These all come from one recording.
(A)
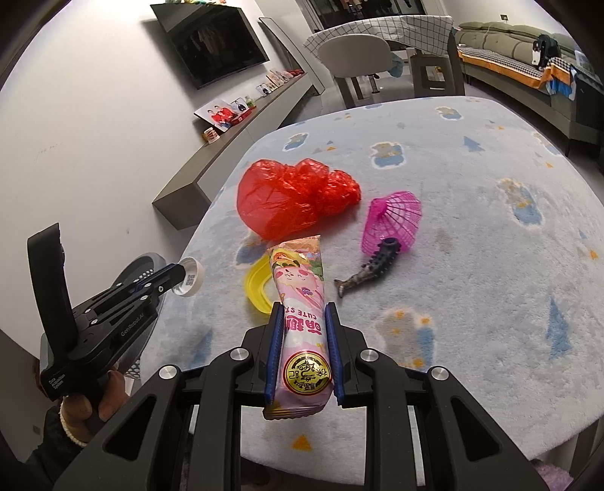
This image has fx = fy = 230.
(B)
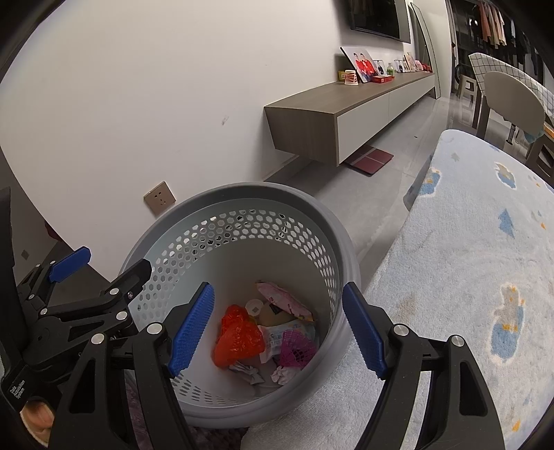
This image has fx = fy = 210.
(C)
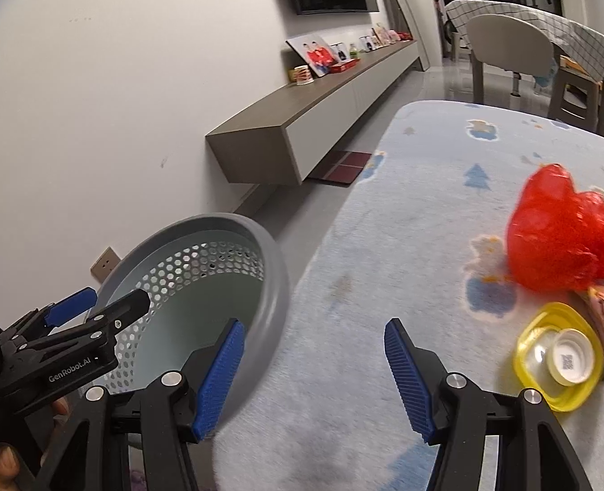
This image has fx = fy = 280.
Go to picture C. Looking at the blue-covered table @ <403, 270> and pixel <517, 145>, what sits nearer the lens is the blue-covered table @ <403, 270>.
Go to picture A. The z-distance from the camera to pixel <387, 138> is 35.3 cm.
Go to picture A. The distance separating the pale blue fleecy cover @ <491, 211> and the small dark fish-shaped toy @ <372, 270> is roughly 16.0 cm.
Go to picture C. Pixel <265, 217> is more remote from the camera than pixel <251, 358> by 93.2 cm.
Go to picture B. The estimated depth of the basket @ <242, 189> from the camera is 26.2 cm.
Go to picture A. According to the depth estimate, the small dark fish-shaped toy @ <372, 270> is 19.9 cm from the camera.
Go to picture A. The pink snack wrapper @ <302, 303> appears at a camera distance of 11.1 cm.
